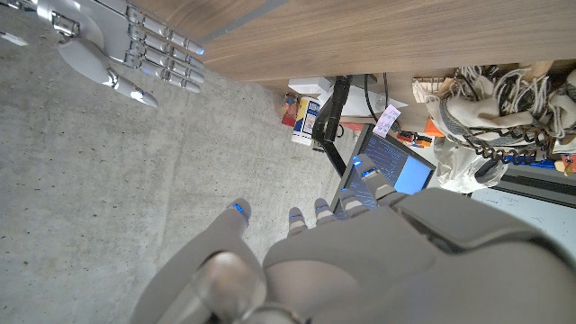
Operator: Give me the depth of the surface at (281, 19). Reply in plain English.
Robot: Looking through the camera, the surface at (281, 19) is about 37.6 cm away.
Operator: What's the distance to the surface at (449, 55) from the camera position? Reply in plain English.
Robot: The surface at (449, 55) sits 34.0 cm from the camera.
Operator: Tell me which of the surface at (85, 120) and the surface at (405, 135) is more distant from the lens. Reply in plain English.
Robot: Comparing how far the surface at (85, 120) and the surface at (405, 135) are from the camera, the farther is the surface at (405, 135).
